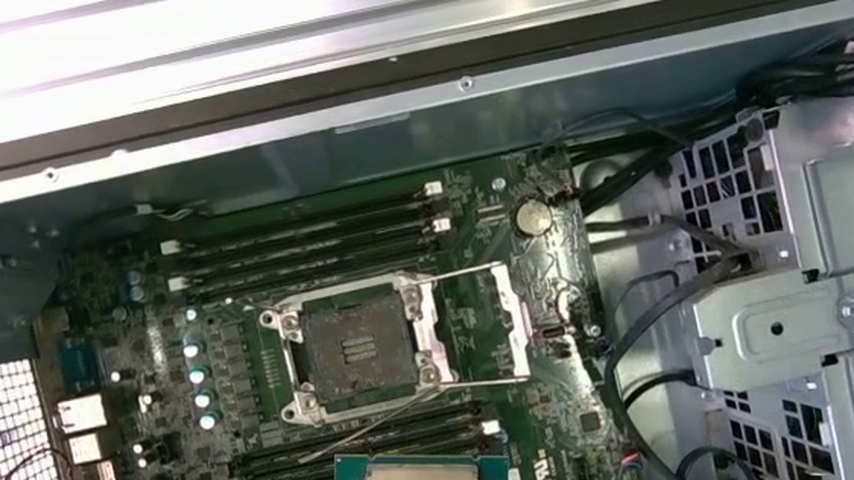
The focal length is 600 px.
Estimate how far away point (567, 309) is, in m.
0.351
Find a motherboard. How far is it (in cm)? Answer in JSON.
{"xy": [412, 315], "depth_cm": 34.2}
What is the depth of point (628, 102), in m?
0.291
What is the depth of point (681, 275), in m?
0.361
